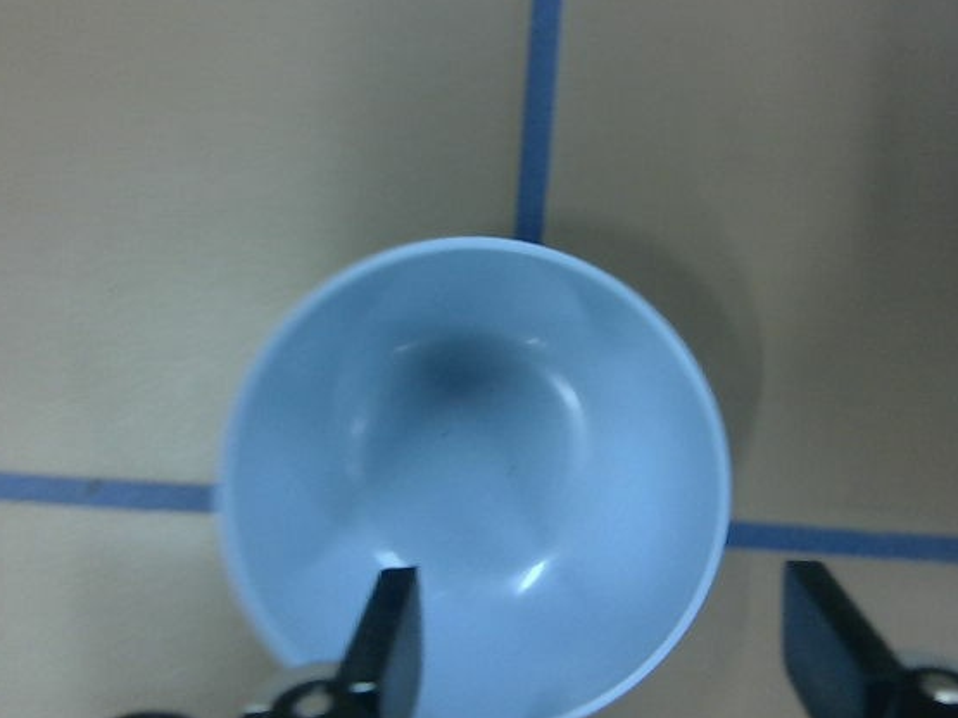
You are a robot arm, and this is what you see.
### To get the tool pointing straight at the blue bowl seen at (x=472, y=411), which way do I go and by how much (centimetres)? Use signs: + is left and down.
(3.4, -1.3)

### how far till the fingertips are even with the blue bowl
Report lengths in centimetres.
10.3

